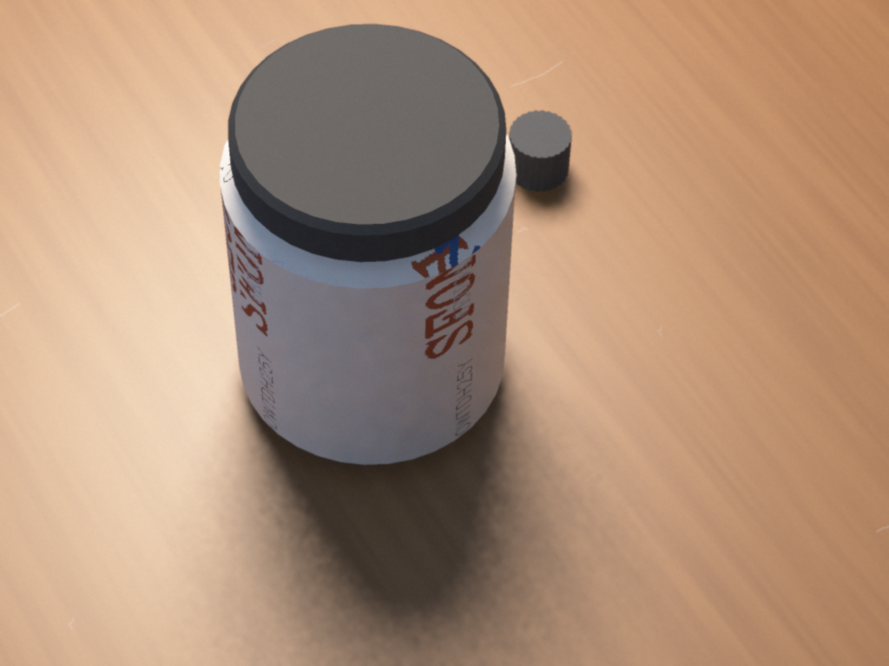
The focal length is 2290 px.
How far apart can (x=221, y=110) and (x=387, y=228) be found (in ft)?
0.597

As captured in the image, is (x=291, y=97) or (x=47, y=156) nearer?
(x=291, y=97)

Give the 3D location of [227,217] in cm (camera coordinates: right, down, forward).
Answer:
(-5.7, -3.1, 60.6)

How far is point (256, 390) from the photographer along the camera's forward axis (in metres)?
0.656

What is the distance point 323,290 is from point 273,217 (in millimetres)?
24

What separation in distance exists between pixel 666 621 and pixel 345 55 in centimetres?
17.9

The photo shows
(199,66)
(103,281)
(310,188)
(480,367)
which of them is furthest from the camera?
(199,66)

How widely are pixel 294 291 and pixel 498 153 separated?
64 millimetres

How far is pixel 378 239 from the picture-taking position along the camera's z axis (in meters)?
0.577

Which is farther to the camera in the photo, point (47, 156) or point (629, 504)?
point (47, 156)

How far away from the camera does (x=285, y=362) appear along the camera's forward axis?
62.7cm

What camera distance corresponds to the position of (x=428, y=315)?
603 millimetres

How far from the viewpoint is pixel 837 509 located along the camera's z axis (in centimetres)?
65.7

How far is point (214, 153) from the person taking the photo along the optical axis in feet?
2.397

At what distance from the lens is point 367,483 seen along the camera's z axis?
0.659m

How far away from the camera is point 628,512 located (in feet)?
2.149

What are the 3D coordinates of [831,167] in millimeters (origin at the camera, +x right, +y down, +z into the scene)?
(123, -53, 731)
